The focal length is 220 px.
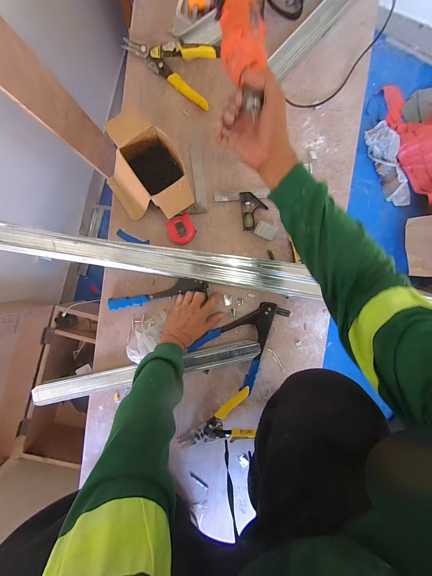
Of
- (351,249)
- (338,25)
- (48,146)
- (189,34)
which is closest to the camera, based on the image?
(351,249)

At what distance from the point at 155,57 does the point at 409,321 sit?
2.320 ft

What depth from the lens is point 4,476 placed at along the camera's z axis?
96.9 cm

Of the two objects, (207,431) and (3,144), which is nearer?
(207,431)

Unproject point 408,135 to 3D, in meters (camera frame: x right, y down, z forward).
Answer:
(1.041, -0.824, 1.177)

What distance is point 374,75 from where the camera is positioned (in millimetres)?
1189

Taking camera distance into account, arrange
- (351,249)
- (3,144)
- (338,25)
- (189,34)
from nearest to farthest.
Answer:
1. (351,249)
2. (189,34)
3. (338,25)
4. (3,144)

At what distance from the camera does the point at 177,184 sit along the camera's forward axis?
46.0cm

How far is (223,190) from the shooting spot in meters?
0.549

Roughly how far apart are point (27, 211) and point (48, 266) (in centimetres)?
28.7

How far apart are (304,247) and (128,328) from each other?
0.450 m

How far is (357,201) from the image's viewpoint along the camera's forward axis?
1.315 m

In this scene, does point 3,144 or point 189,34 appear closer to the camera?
point 189,34

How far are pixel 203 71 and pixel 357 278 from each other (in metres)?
0.591

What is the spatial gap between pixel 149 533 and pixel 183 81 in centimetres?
76.0

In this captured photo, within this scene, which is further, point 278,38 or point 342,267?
point 278,38

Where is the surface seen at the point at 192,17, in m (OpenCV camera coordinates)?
(-0.055, -0.624, 0.501)

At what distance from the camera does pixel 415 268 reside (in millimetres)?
1138

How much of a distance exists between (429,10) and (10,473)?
10.183ft

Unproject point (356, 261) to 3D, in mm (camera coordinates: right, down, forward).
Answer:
(196, -37, 303)

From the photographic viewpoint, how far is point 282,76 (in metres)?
0.536

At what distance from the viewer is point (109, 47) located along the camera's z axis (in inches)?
30.88

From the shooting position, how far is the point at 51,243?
469 mm
